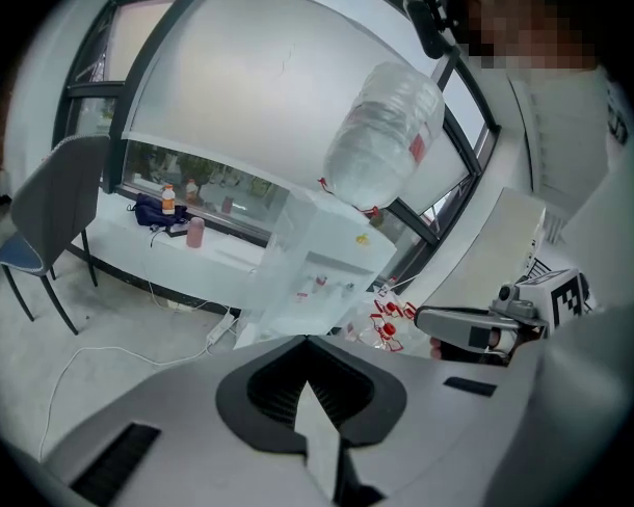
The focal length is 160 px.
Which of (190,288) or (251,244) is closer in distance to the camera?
(190,288)

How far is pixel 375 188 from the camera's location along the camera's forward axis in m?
0.377

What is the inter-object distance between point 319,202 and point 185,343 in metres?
0.878

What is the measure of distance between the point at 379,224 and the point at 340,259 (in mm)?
1008

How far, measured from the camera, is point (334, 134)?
78.9cm

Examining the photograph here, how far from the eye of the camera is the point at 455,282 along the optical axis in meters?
1.083

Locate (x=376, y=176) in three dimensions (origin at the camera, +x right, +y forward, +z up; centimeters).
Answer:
(14.7, 35.6, 19.1)

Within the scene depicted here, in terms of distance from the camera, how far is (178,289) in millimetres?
651

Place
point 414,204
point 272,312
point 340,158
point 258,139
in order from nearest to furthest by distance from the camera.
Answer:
point 340,158 → point 272,312 → point 258,139 → point 414,204

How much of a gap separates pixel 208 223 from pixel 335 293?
83.3cm

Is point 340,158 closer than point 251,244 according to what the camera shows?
Yes

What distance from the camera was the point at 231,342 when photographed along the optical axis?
0.699 metres

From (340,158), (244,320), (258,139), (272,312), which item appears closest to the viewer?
(340,158)

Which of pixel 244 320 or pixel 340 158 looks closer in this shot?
pixel 340 158

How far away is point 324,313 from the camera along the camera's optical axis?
0.547 meters

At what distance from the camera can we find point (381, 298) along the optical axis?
3.788ft

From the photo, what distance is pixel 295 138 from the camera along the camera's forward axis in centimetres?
76.7

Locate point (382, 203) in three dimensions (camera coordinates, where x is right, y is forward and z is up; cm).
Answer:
(18.5, 41.7, 14.2)

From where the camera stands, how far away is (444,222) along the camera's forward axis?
4.248ft

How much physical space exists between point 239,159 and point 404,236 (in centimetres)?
146.1

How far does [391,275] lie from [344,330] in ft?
3.029

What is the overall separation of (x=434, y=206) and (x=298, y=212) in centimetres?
167.5

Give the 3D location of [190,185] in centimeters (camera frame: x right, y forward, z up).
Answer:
(-76.7, 76.5, 42.8)
